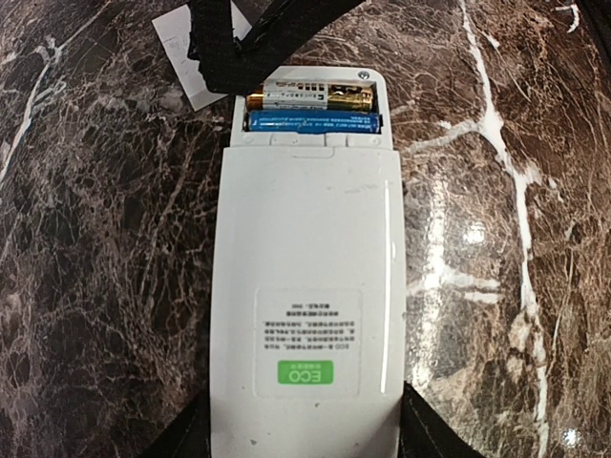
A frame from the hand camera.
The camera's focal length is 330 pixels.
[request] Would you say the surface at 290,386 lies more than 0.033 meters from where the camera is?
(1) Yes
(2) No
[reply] 1
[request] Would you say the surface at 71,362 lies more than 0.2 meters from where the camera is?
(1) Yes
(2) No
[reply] 2
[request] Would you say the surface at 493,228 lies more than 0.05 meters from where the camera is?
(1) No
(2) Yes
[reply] 2
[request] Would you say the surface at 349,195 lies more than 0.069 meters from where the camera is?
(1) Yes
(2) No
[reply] 1
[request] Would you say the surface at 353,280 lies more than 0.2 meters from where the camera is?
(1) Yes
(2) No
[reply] 2
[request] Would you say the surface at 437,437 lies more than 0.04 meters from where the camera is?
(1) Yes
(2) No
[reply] 1
